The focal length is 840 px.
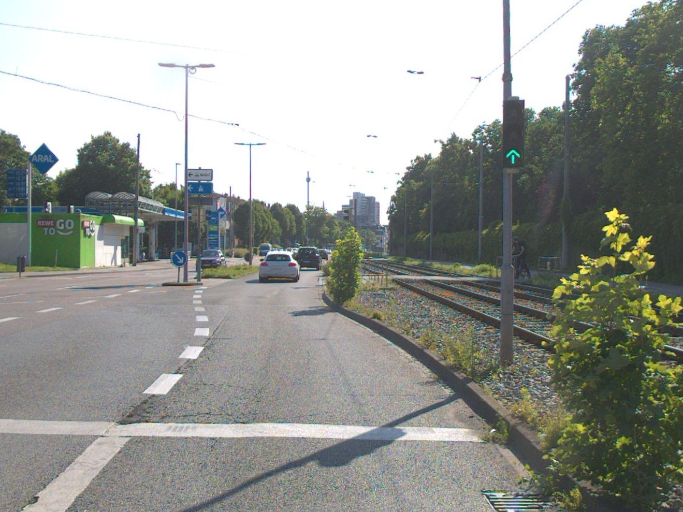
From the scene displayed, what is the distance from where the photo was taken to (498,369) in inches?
398

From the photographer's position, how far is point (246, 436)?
6886 mm

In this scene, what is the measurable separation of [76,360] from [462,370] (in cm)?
517

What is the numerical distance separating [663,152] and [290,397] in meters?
33.6

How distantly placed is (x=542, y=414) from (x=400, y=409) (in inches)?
62.4

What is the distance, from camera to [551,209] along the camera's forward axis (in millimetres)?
51692

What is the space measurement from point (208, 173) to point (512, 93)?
27387 millimetres

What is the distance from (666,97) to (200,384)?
36273 millimetres

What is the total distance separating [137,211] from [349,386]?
64.9 m

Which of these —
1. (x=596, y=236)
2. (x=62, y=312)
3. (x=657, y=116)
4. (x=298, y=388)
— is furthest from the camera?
(x=596, y=236)

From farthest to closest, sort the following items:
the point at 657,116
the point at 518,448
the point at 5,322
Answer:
the point at 657,116 → the point at 5,322 → the point at 518,448

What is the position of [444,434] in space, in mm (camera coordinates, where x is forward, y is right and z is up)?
(7234, 886, -1463)

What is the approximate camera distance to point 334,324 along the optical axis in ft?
56.7

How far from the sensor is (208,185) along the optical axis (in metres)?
36.8

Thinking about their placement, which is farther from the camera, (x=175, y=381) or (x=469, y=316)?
(x=469, y=316)

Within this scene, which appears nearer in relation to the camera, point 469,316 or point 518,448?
point 518,448

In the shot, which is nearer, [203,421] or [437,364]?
[203,421]

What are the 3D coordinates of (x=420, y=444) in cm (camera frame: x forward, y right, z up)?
(678, 64, -145)

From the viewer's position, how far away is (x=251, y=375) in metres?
10.3

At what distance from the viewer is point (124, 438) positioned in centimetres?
680

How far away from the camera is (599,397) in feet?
15.3

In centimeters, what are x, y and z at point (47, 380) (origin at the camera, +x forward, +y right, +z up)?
(958, -338, -136)

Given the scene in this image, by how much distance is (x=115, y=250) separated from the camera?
228 feet
